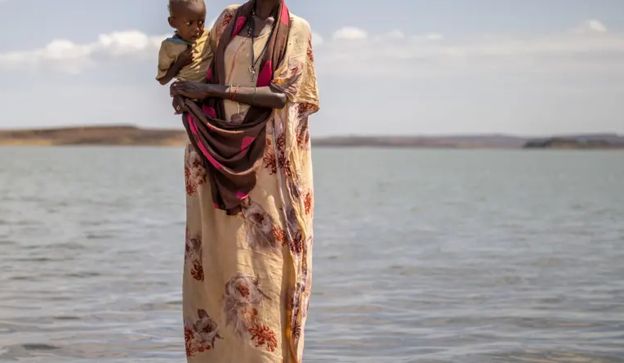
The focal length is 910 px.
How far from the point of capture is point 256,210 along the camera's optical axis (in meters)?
5.37

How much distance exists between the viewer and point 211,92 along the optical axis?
17.4 ft

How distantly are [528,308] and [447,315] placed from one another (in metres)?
1.30

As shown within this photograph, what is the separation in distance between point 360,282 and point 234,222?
843 cm

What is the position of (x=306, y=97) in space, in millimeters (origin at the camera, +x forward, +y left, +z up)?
(5540, 35, 510)

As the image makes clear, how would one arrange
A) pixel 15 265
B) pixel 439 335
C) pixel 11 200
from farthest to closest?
pixel 11 200 > pixel 15 265 > pixel 439 335

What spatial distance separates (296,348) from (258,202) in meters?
0.90

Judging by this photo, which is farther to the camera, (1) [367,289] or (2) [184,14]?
(1) [367,289]

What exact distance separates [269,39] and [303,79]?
33 cm

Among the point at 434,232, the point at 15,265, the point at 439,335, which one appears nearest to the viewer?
the point at 439,335

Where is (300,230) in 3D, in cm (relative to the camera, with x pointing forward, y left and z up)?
(545, 7, -30)

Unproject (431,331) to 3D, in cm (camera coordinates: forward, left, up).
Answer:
(1021, -131, -166)

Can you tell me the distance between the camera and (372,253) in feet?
57.0

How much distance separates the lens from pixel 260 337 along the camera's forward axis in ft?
17.4

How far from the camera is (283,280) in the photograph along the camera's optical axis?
542 cm

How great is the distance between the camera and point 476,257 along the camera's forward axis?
56.2 feet

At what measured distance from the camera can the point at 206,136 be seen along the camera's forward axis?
5.33 m

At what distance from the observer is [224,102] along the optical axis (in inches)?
214

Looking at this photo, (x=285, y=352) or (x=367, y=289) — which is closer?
(x=285, y=352)

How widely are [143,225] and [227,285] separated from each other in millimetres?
17430

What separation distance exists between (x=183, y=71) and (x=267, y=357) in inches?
70.1

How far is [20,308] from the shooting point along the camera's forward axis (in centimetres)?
1074

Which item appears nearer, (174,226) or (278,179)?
(278,179)
